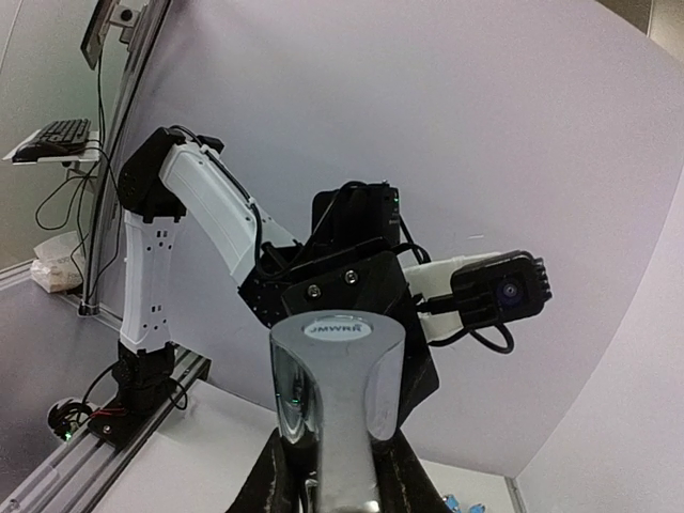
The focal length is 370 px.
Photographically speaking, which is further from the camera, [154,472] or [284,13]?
[284,13]

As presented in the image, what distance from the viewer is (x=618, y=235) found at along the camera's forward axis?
544 millimetres

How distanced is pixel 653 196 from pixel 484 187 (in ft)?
1.210

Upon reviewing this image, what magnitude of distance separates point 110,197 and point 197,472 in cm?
53.5

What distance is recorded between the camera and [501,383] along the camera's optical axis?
2.089 ft

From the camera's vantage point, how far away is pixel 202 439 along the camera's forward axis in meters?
0.540

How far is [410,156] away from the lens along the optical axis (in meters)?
0.565

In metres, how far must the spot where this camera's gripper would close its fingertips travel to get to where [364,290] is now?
0.093

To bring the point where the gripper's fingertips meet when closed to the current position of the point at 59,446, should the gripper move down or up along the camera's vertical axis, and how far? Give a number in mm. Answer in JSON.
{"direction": "down", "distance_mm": 225}

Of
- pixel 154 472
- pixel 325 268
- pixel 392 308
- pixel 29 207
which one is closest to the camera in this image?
pixel 392 308

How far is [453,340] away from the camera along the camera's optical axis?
0.697 ft

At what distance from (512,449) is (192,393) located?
0.682 m

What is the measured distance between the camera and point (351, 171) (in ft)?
1.910

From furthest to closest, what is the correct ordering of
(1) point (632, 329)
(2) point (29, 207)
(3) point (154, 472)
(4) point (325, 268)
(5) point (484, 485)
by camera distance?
(2) point (29, 207), (5) point (484, 485), (1) point (632, 329), (3) point (154, 472), (4) point (325, 268)

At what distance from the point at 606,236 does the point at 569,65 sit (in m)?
0.313

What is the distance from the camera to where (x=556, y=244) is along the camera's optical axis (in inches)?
22.23

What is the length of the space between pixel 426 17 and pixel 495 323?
53.6cm

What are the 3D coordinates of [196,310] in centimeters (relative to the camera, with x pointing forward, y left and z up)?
(68.4, 27.1, -10.5)

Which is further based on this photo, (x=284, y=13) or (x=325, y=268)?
(x=284, y=13)

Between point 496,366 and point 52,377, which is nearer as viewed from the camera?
point 52,377

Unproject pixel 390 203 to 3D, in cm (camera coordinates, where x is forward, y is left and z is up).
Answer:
(28.6, -4.4, 4.2)

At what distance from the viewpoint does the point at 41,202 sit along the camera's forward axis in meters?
1.105

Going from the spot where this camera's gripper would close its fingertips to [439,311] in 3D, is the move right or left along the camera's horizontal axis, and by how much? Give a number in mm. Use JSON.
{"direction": "right", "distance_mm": 59}

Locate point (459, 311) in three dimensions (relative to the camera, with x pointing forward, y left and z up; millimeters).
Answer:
(196, -69, -30)

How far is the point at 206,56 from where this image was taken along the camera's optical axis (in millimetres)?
562

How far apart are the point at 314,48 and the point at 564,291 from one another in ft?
1.997

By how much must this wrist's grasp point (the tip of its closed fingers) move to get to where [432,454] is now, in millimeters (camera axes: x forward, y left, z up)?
(597, -207, -370)
